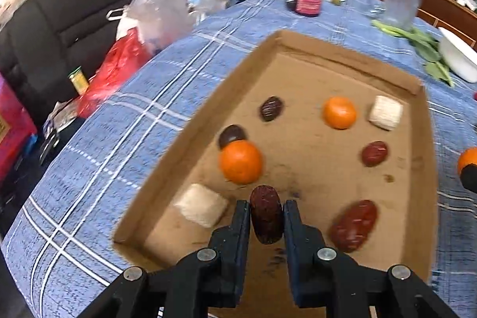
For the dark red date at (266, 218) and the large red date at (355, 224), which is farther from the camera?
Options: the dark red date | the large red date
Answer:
the large red date
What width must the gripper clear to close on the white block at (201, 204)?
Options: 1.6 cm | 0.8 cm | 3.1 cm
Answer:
3.1 cm
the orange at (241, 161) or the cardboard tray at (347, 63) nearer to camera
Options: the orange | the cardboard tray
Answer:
the orange
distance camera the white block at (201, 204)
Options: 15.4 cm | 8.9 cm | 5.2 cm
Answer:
15.4 cm
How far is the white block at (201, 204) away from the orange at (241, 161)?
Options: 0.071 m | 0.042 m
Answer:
0.042 m
